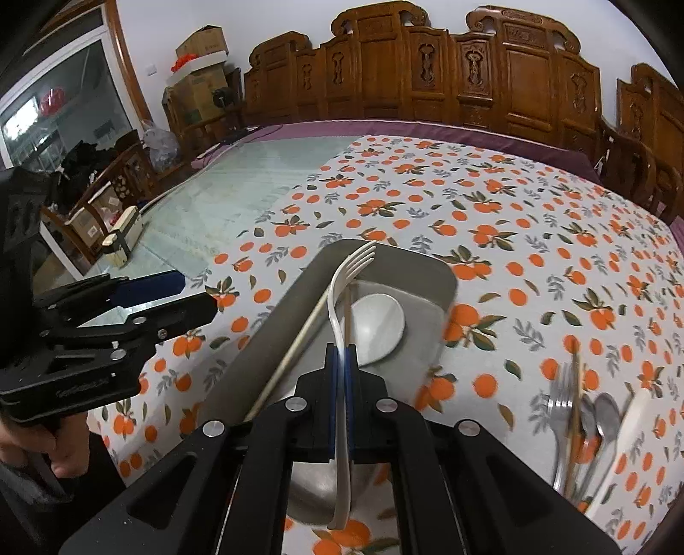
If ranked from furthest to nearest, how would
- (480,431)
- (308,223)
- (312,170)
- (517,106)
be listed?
(517,106), (312,170), (308,223), (480,431)

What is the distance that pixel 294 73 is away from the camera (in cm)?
116.9

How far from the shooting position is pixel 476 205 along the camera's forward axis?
32.7 centimetres

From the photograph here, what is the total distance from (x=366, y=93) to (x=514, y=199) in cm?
112.7

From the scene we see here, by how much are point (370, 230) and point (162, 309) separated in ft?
0.86

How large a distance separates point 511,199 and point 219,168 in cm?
75.9

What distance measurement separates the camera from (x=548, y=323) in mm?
193

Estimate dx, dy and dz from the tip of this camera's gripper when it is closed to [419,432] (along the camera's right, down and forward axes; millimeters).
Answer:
(21, 5, -64)

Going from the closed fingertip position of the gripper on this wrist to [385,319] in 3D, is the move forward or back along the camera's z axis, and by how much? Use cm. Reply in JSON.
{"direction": "forward", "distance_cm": 7.6}

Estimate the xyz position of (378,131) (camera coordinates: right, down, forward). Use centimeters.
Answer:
(15.5, -64.5, 94.0)

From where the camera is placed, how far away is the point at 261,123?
1.51m

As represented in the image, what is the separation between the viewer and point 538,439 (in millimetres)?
134

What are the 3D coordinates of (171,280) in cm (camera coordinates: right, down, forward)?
(-12.5, -0.6, 16.6)

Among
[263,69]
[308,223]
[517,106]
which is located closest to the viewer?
[308,223]

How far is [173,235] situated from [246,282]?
300 mm

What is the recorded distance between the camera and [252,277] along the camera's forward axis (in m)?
0.31

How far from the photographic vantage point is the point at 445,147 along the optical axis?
47.6 centimetres

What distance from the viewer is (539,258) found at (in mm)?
244

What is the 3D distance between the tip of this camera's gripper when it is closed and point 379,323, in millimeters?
84

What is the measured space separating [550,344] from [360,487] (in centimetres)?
20.2

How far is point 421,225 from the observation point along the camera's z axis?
31.4 centimetres

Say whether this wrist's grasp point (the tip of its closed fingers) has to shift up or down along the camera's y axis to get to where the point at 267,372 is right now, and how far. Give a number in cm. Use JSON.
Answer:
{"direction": "down", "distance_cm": 3.4}

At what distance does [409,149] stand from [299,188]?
254 millimetres

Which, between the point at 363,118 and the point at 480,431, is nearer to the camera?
the point at 480,431

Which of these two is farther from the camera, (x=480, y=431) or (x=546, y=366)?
(x=546, y=366)

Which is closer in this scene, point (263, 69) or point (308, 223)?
point (308, 223)

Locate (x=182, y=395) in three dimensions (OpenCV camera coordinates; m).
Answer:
(-0.161, 0.109, 0.218)
